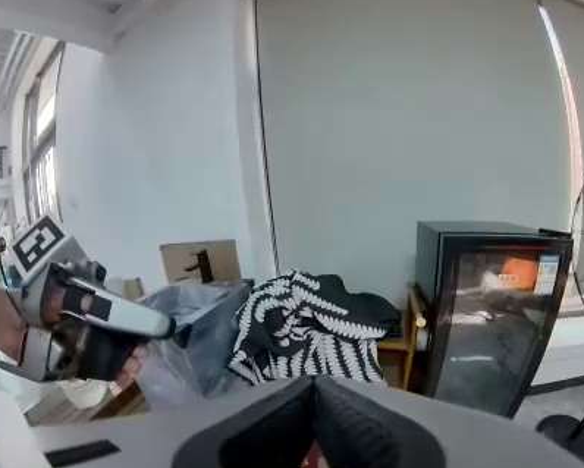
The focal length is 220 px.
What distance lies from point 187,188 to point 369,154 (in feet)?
3.37

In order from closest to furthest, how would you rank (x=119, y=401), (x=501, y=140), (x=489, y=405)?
1. (x=489, y=405)
2. (x=501, y=140)
3. (x=119, y=401)

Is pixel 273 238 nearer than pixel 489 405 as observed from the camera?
No

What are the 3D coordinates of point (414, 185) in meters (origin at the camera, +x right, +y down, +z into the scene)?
(0.618, -0.264, 1.046)

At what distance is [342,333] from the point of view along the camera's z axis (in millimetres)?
654

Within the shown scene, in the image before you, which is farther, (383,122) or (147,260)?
(147,260)

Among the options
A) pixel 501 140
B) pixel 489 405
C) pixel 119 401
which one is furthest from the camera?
pixel 119 401

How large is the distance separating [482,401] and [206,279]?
1.35 meters

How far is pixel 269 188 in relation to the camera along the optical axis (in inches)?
52.22

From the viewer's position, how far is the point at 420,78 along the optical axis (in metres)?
0.95

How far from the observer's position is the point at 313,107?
117.4 centimetres

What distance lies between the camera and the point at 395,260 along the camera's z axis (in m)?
1.12

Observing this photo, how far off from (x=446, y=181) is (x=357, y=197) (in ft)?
1.56

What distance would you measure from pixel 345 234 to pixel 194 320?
862mm

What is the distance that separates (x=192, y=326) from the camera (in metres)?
0.71

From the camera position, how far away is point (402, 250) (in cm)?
110.1

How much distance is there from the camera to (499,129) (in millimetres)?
842

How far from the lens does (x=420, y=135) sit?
1.00 metres

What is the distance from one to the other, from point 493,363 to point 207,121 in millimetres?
1632

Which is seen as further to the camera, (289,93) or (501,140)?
(289,93)

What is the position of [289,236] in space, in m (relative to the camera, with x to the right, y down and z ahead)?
(-0.013, 0.016, 1.329)

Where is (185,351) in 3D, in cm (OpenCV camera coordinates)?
(-37.0, 38.5, 65.6)

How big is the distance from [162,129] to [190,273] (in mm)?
922
